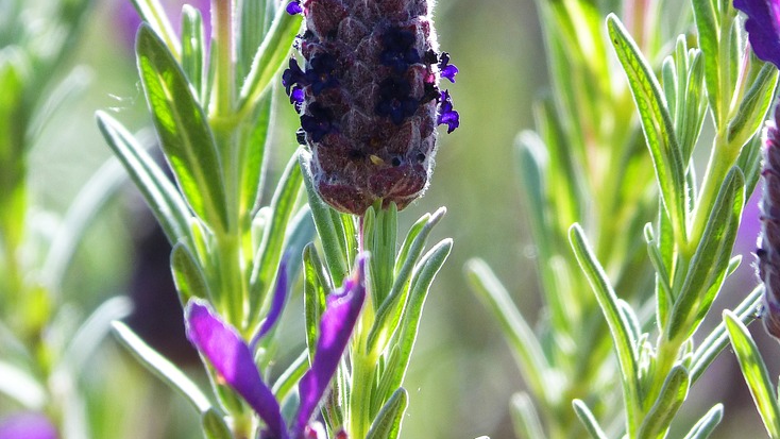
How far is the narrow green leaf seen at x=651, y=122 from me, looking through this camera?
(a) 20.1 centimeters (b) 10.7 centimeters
a

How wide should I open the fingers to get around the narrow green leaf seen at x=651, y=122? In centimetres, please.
0.3 centimeters

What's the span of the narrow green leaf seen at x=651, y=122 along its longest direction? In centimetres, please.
2.0 centimeters

